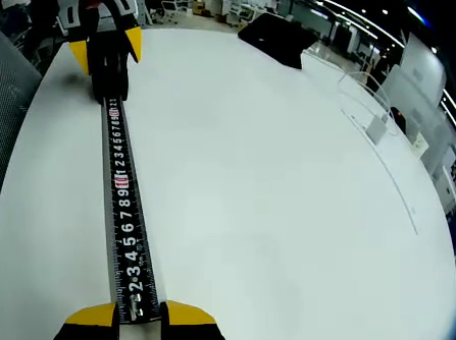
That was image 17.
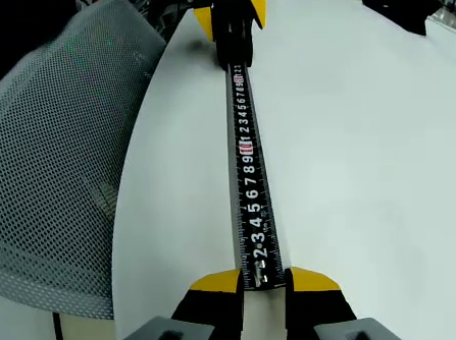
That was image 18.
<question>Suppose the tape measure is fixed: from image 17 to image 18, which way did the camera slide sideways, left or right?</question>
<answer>Left.</answer>
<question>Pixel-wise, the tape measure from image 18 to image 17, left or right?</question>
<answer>Left.</answer>
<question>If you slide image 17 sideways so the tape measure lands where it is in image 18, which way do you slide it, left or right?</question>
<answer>Right.</answer>
